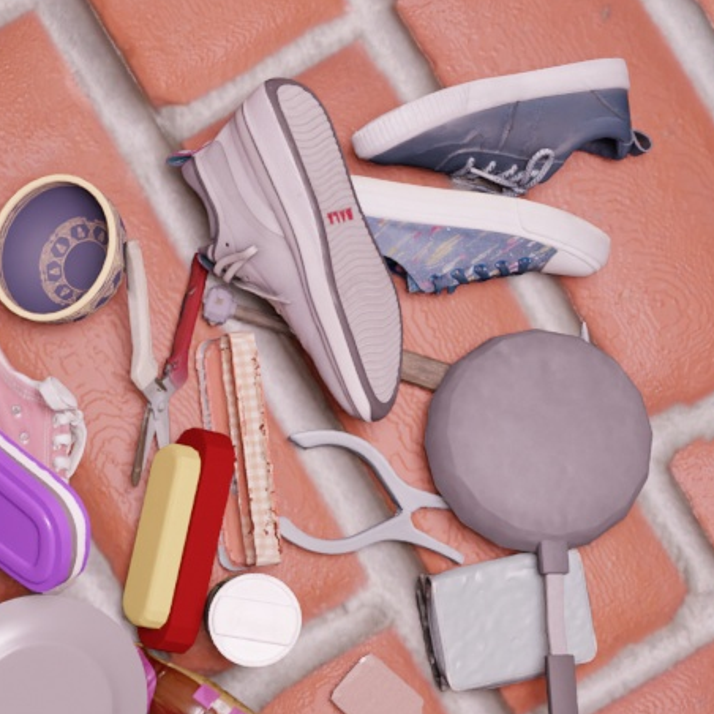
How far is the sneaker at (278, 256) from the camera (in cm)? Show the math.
Edge pixels: (248, 96), (376, 421)
Real size parallel to the image plane ~ 26.5 cm
Size in pixels = sqrt((376 - 248)**2 + (421 - 96)**2) = 349 px
Focal length ~ 1450 px
Depth = focal length * real size / size in pixels = 1450 * 26.5 / 349 = 110.1 cm
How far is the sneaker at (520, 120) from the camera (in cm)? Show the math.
Edge pixels: (358, 158), (627, 68)
Real size parallel to the image plane ~ 22.1 cm
Size in pixels = sqrt((627 - 358)**2 + (158 - 68)**2) = 284 px
Depth = focal length * real size / size in pixels = 1450 * 22.1 / 284 = 112.8 cm
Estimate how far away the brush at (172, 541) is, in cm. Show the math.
Edge pixels: (199, 429), (154, 650)
Real size parallel to the image plane ~ 17.3 cm
Size in pixels = sqrt((199 - 154)**2 + (650 - 429)**2) = 226 px
Depth = focal length * real size / size in pixels = 1450 * 17.3 / 226 = 111.0 cm
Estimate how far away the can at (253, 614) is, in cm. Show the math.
Edge pixels: (205, 620), (302, 620)
Real size parallel to the image plane ~ 7.4 cm
Size in pixels = 302 - 205 = 97 px
Depth = focal length * real size / size in pixels = 1450 * 7.4 / 97 = 110.6 cm
